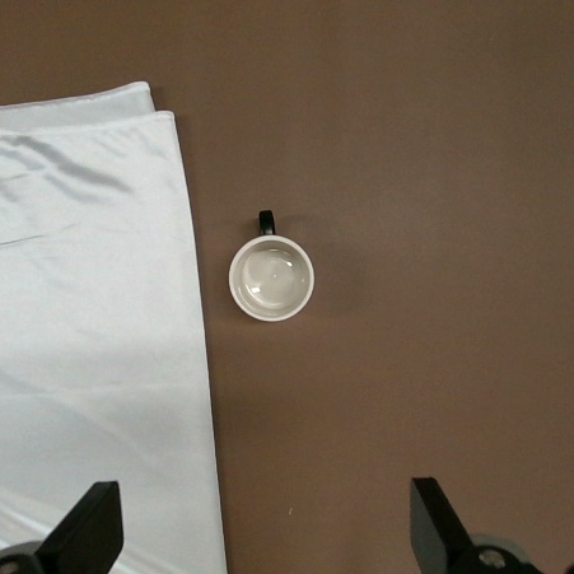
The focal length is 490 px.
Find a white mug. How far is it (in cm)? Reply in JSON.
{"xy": [273, 270], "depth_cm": 62.6}
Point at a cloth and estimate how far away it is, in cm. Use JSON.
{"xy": [49, 376], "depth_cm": 63.9}
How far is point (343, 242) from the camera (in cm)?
62.9
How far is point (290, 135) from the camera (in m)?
0.617
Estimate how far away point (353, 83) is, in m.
0.612
